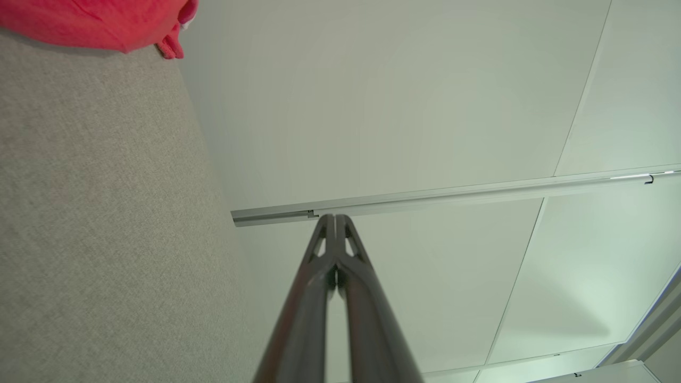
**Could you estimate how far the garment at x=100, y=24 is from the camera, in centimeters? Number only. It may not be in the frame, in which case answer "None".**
15.6

